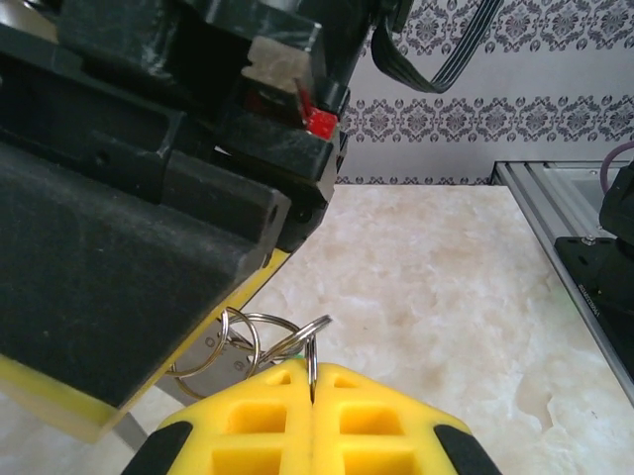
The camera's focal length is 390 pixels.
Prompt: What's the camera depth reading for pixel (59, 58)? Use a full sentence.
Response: Looking through the camera, pixel (59, 58) is about 0.067 m away.

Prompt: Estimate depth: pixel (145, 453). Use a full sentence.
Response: Pixel (145, 453) appears at a camera distance of 0.057 m.

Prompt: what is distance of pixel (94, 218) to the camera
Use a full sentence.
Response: The distance from the camera to pixel (94, 218) is 0.063 m.

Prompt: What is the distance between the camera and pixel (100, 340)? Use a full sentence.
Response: The depth of pixel (100, 340) is 0.065 m.

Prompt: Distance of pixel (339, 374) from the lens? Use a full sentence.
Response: Pixel (339, 374) has a depth from the camera of 0.084 m.

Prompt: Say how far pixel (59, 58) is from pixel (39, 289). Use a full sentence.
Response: The straight-line distance between pixel (59, 58) and pixel (39, 289) is 0.040 m.

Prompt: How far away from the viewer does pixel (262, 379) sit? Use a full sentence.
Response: The depth of pixel (262, 379) is 0.080 m.

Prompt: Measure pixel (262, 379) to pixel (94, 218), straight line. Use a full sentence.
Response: A straight line from pixel (262, 379) to pixel (94, 218) would be 0.045 m long.

